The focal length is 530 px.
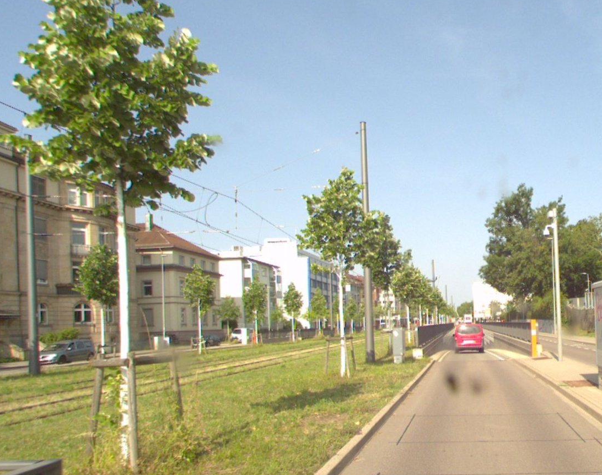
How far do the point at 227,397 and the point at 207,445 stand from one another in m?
7.22

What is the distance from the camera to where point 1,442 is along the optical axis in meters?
9.65

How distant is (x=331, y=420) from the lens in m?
8.21

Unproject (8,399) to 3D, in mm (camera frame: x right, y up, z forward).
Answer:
(-7451, -4446, 17047)

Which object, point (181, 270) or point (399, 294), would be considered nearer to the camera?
point (399, 294)

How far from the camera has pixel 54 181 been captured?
6.67 m

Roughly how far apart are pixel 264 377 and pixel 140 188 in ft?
40.7

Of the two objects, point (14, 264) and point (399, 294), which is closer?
point (399, 294)

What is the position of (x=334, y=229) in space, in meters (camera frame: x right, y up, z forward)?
(1.09, 0.25, 15.92)

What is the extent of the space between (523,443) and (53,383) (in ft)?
62.1

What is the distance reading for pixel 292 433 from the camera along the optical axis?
23.7 ft

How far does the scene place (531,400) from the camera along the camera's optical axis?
947 cm

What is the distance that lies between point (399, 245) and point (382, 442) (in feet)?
62.8

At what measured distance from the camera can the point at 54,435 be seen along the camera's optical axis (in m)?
9.76

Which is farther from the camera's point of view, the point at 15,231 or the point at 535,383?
the point at 15,231

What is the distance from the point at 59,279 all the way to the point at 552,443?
57016 mm

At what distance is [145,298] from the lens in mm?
76635

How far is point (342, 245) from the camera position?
15360mm

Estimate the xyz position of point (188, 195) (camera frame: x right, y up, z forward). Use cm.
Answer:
(-113, 44, 683)

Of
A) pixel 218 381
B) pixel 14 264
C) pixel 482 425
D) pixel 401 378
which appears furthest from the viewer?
pixel 14 264

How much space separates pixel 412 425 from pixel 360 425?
2.87 ft

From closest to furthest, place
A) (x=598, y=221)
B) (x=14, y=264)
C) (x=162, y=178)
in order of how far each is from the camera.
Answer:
(x=162, y=178) → (x=14, y=264) → (x=598, y=221)

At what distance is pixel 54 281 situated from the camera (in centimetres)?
5720
